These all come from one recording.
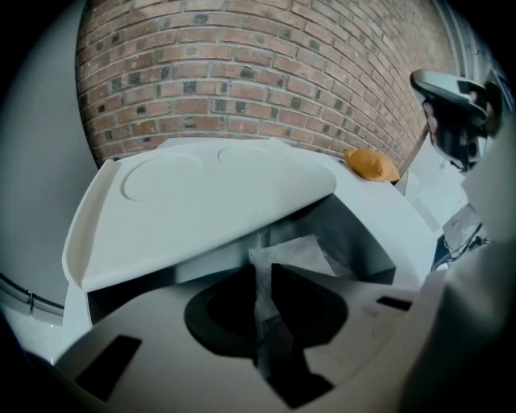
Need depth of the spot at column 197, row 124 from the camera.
351 mm
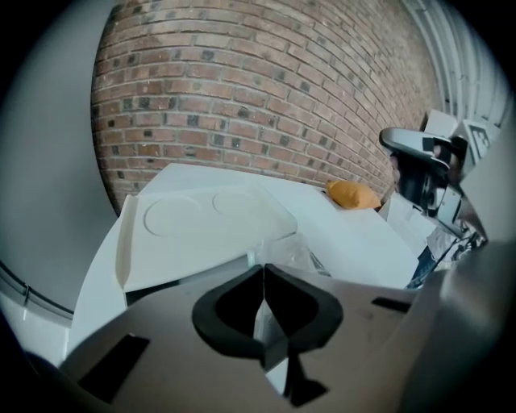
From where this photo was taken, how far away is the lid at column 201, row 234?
145 mm
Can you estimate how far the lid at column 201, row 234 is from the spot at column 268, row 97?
488 mm
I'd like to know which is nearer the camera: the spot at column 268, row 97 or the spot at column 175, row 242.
The spot at column 175, row 242
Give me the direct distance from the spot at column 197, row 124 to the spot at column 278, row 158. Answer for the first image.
384 mm
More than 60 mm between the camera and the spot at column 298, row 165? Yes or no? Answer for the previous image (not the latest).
Yes
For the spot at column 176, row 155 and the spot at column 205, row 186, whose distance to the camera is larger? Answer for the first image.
The spot at column 176, row 155
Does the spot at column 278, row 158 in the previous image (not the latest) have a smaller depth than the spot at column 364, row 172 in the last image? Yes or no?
Yes
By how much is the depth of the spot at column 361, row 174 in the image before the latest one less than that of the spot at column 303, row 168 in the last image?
168 mm
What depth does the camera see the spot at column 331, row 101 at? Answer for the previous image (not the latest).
362 mm
